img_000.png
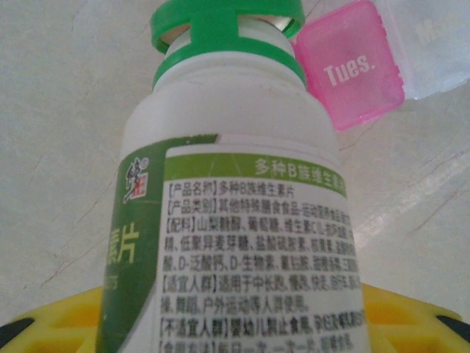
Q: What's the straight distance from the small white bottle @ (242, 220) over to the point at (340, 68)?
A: Close to 8.3 centimeters.
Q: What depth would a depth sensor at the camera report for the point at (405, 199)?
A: Roughly 12.9 centimeters from the viewpoint.
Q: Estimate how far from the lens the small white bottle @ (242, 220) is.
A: 4.0 centimeters.
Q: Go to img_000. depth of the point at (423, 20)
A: About 9.6 centimeters.
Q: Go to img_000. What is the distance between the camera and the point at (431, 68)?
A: 10.0 centimeters from the camera.
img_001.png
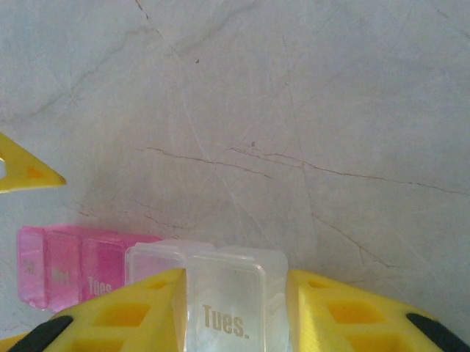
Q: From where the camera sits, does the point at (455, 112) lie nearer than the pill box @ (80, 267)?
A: yes
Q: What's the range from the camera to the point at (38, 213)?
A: 18.8 centimeters from the camera.
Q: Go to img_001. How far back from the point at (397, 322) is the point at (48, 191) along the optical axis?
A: That's about 12.3 centimeters.
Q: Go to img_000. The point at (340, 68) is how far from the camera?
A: About 10.1 centimeters from the camera.
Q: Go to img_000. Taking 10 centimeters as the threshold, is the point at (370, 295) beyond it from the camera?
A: no
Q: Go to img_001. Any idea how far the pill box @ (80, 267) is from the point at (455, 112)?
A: Around 14.5 centimeters, point to point.
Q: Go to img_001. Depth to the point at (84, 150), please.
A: Around 16.3 centimeters.
